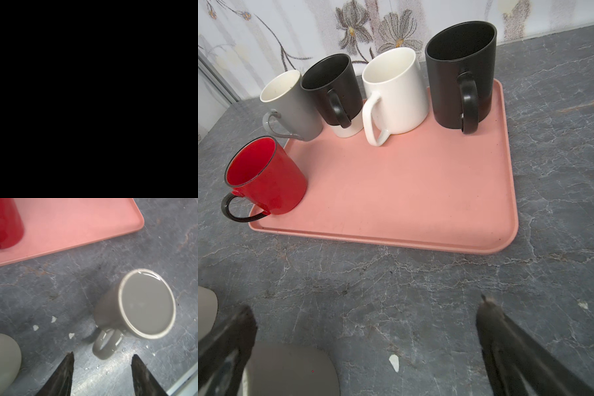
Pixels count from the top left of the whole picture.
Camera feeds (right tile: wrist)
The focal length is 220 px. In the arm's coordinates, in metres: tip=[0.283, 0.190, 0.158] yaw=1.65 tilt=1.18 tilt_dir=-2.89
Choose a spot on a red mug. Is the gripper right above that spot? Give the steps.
Red mug: pixel (267, 178)
Spot straight below the gripper: (426, 351)
Offset right in the image: about -0.164 m
Offset up in the image: about 0.183 m
Image right, in the arm's axes = (cos(yaw), sin(yaw)) = (cos(1.65), sin(1.65)) = (-0.079, 0.997)
Image up, in the arm's axes = (-sin(yaw), cos(yaw)) = (-0.997, -0.079)
Move = offset right * image right + offset up * image up = -0.164 * (-0.079, 0.997) + 0.183 * (-0.997, -0.079) = (-0.169, -0.178) m
Goal = tip + move = (0.283, 0.190) + (-0.169, -0.178) = (0.114, 0.012) m
Distance to move = sqrt((-0.169)^2 + (-0.178)^2) = 0.245 m
Lined up (within 0.02 m)? 0.245 >= 0.02, so no
